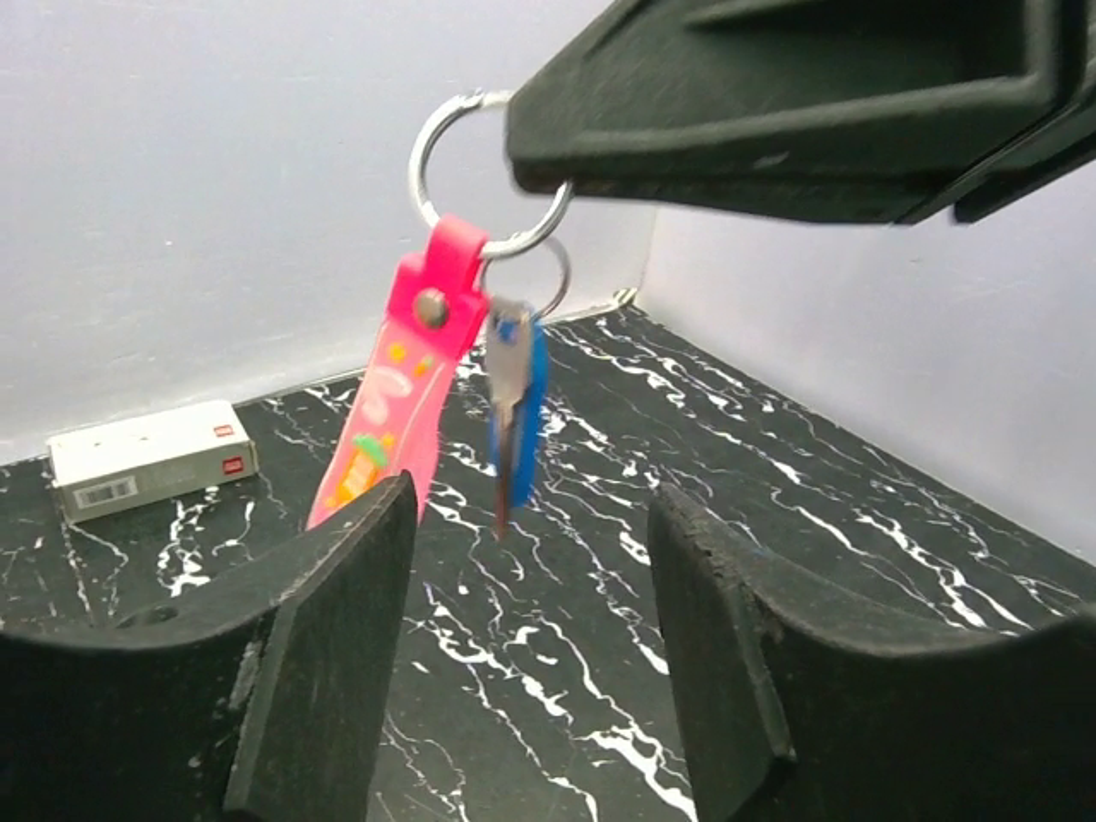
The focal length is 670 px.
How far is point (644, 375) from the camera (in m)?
0.666
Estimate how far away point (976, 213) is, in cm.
13.5
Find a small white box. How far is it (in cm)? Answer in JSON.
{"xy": [115, 466], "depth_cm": 41.3}
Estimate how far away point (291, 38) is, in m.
0.472
